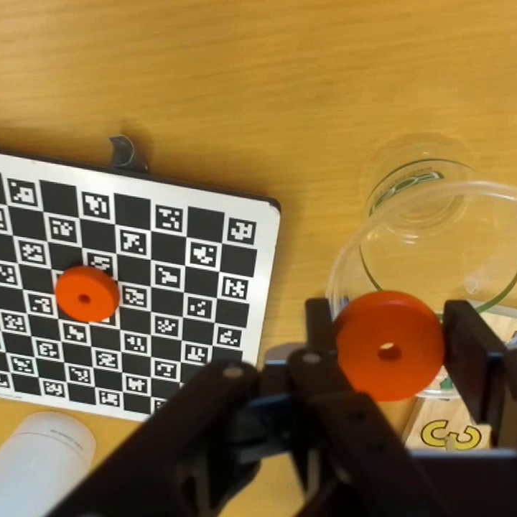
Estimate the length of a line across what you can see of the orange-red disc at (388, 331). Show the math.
True size: about 3.5 cm
Edges: (384, 290), (396, 401)
Apparent size = sqrt((396 - 384)^2 + (401 - 290)^2) = 112 px
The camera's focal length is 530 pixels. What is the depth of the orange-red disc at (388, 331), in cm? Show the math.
Distance from the camera = focal length * true size / apparent size = 530 * 3.5 / 112 = 16.6 cm
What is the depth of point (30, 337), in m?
0.351
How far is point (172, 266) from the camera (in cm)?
30.6
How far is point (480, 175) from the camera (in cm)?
28.2
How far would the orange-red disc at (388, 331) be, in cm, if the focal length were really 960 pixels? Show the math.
Distance from the camera = focal length * true size / apparent size = 960 * 3.5 / 112 = 30.0 cm
